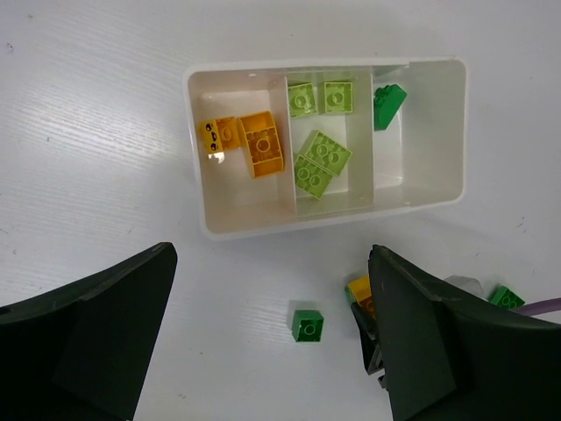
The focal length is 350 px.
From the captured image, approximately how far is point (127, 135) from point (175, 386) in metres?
0.293

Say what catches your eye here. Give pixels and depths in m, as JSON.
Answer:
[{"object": "white tray", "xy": [438, 188], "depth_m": 0.377}]

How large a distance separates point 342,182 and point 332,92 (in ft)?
0.339

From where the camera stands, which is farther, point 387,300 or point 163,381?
point 163,381

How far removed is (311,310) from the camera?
1.417 feet

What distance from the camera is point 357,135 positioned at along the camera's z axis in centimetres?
37.4

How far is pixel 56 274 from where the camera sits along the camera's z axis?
0.351 m

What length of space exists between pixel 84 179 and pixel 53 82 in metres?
0.093

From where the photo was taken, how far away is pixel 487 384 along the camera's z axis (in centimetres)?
6.0

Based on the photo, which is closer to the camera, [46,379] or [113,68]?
[46,379]

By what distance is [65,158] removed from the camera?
333 mm

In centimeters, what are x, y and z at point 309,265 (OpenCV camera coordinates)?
(3.6, 6.3, 42.3)

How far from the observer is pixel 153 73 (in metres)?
0.339

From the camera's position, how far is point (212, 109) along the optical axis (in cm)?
35.6

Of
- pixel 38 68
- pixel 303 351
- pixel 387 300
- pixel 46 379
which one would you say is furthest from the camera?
pixel 303 351

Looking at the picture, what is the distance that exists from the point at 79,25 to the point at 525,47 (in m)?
0.524

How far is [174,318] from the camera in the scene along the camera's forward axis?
1.288 feet

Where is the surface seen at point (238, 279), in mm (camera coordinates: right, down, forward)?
(-49, 77, 403)
